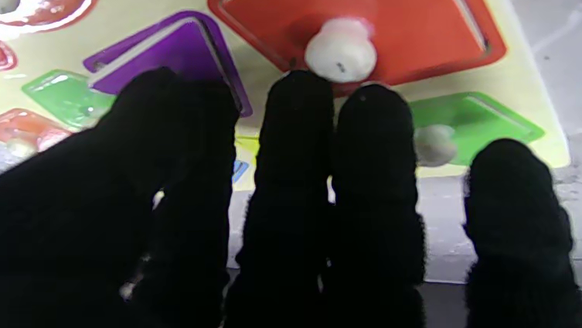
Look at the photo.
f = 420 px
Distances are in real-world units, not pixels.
how far point [450, 39] from point [352, 206]
Roughly is fine.
Approx. 4 cm.
What is the distance between the camera and the little white peg seen at [339, 51]? Roughly is fine.
Approx. 9 cm.
What's the distance to point [352, 206] from the camera position? Roughly is fine.
Approx. 10 cm.
Which object, point [344, 166] or point [558, 186], has more distance to the camera?
Point [558, 186].
